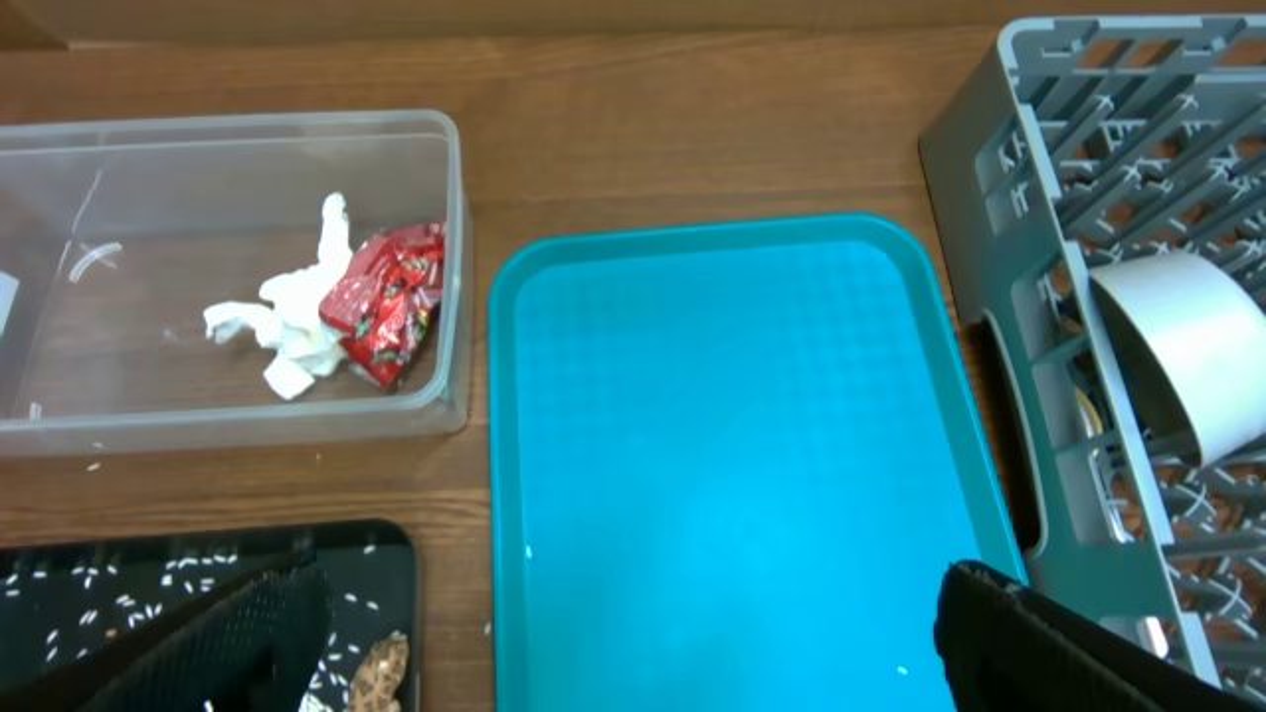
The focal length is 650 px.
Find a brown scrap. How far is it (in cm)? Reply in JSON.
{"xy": [376, 671], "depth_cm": 33.2}
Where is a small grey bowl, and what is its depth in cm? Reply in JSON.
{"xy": [1183, 347], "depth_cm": 29.9}
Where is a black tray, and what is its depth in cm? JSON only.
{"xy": [198, 564], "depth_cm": 37.6}
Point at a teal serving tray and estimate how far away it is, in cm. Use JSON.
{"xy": [732, 455], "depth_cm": 40.4}
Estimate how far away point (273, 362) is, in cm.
39.7
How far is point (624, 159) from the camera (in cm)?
49.1
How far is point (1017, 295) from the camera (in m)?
0.387
